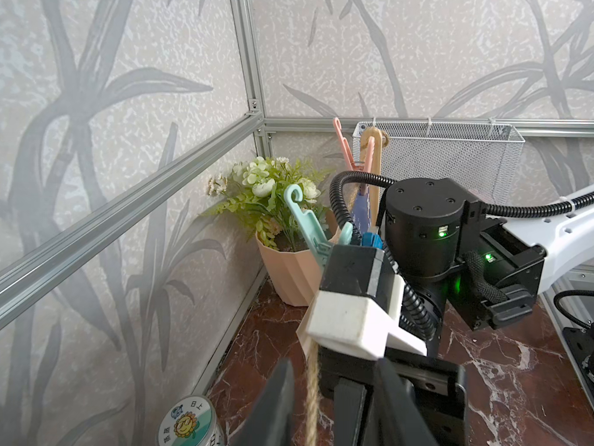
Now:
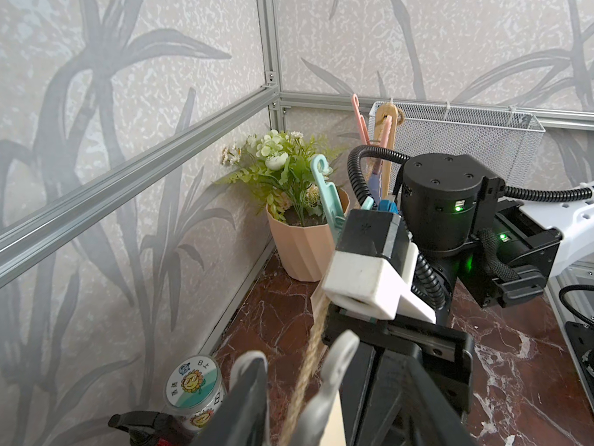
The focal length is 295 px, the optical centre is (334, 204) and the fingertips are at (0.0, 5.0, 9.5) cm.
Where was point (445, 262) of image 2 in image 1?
[433, 286]
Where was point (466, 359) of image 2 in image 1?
[460, 393]
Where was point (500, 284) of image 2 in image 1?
[489, 306]
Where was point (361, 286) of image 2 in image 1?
[346, 329]
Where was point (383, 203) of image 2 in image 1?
[367, 236]
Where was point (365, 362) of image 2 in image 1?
[356, 404]
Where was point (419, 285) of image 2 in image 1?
[408, 315]
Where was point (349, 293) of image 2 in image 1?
[334, 337]
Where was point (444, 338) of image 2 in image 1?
[436, 371]
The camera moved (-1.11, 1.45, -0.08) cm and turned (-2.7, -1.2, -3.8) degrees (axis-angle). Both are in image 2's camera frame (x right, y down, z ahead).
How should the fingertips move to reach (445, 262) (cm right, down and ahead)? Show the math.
Match in image 1: (433, 286)
Lens distortion: small, but non-square pixels can throw off triangulation
Depth ≈ 23.8 cm
Right of the camera ≈ 9.0 cm
Down from the camera ≈ 4.3 cm
Offset = (right, down, depth) − fingertips = (9.0, 4.3, 23.8) − (0.0, 5.0, 9.5) = (9.0, -0.7, 14.3) cm
Is that point where the fingertips would close? no
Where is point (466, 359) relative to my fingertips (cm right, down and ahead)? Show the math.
Match in image 1: (460, 393)
Lens distortion: small
Corrected for the turn = (460, 393) rotated by (2.7, 1.2, 3.8) degrees = (451, 383)
Disparity in y = 383 − 359 = 24 px
Pixels from centre = 383 − 204 = 179 px
Depth = (focal length × move down − pixels from centre × move ahead) ÷ disparity = (295 × 1.45 − 179 × (-0.08)) ÷ 24 = (427.75 − (-14.32)) ÷ 24 = 442.07 ÷ 24 = 18.4 cm
Right of the camera ≈ 8.3 cm
Down from the camera ≈ 9.1 cm
Offset = (right, down, depth) − fingertips = (8.3, 9.1, 18.4) − (0.0, 5.0, 9.5) = (8.3, 4.1, 8.9) cm
Is that point where the fingertips would close? no
